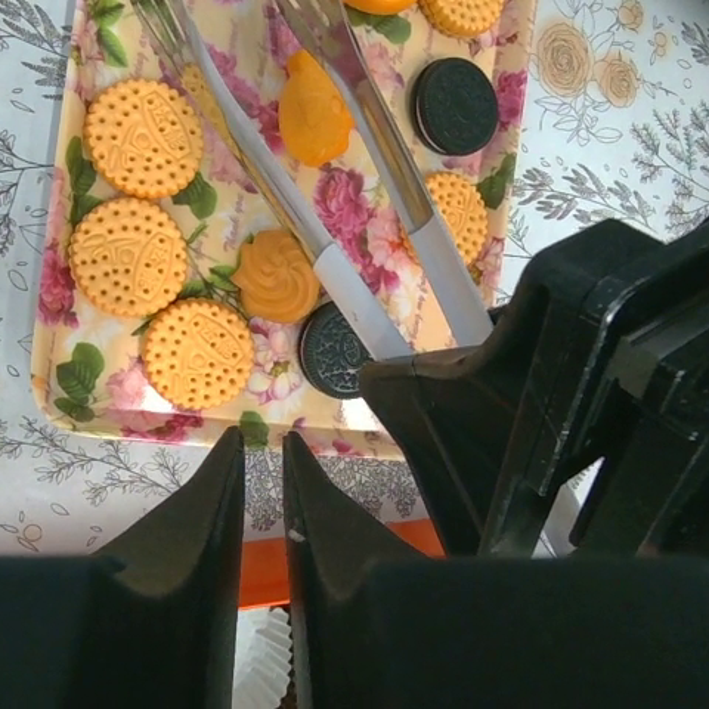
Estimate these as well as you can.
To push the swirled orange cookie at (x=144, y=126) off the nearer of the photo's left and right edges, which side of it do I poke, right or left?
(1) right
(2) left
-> 1
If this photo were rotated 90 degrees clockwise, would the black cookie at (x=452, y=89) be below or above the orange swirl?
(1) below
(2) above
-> 1
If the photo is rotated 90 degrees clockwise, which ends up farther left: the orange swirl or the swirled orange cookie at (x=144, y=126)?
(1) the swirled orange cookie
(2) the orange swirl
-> 2
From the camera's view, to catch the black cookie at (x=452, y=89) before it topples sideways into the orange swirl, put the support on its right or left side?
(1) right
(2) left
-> 2
